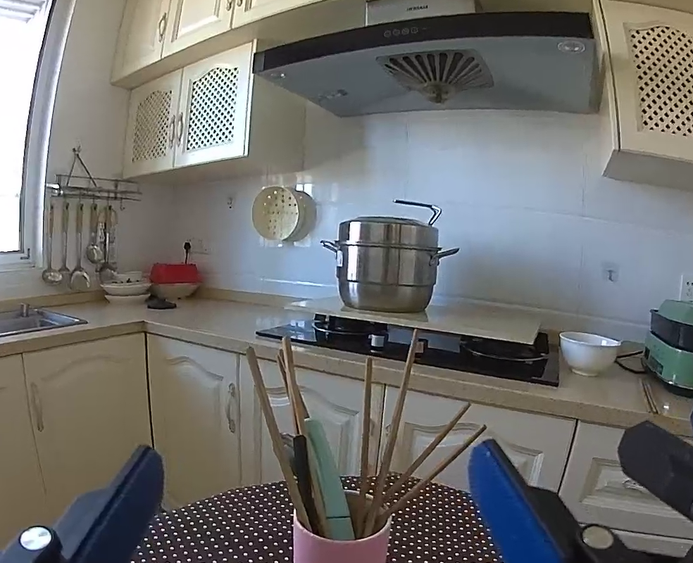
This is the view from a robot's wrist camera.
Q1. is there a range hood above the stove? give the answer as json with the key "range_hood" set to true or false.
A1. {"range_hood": true}

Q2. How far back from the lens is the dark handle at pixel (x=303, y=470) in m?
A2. around 0.34 meters

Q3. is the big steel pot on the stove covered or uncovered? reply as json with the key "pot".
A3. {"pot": "covered"}

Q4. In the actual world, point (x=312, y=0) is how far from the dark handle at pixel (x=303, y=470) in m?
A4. around 1.29 meters

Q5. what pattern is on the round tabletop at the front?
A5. it's dark with small white polka dots all over.

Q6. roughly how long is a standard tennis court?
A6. about 24 metres (78 feet)

